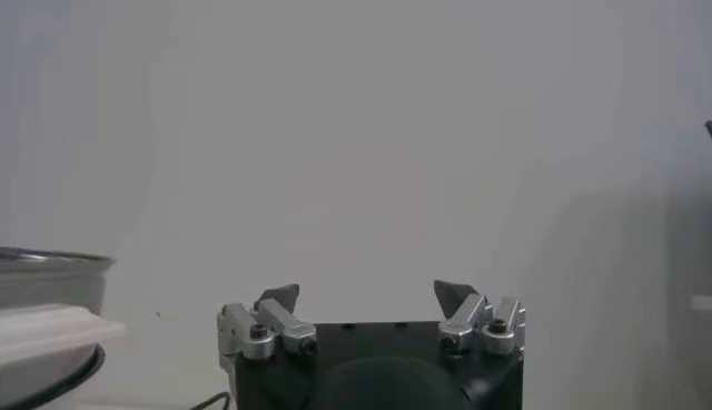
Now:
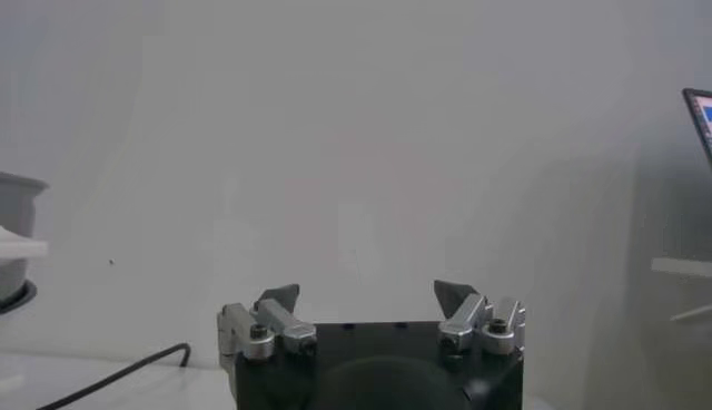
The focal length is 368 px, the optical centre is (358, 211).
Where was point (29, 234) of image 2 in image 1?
[101, 307]
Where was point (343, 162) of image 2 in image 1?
[370, 210]
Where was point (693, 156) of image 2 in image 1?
out of view
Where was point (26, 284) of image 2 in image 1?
[96, 350]
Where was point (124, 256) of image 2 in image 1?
[169, 306]
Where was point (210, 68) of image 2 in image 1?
[246, 129]
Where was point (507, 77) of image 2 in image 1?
[527, 121]
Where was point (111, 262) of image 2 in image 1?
[158, 312]
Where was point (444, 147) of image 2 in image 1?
[468, 192]
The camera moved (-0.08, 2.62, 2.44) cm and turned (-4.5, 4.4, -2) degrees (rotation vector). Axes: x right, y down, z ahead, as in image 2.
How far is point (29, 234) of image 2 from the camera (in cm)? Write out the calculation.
Match in image 1: (101, 307)
Lens distortion: small
Without the rotation = (101, 307) rotated by (4.5, -4.4, 2) degrees = (58, 272)
Parallax in y = 272 - 234 = 38 px
Pixels from centre = 272 - 211 = 61 px
Depth = (focal length · move down - pixels from centre · move ahead) / parallax = (368 · 2.62 - 61 · 2.44) / 38 = (964.16 - 148.84) / 38 = 815.32 / 38 = 21.5 cm
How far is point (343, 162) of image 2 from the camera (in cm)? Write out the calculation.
Match in image 1: (370, 210)
Lens distortion: small
Without the rotation = (370, 210) rotated by (4.5, -4.4, 2) degrees = (342, 181)
Parallax in y = 181 - 162 = 19 px
Pixels from centre = 181 - 211 = -30 px
Depth = (focal length · move down - pixels from centre · move ahead) / parallax = (368 · 2.62 - (-30) · 2.44) / 19 = (964.16 - (-73.2)) / 19 = 1037.36 / 19 = 54.6 cm
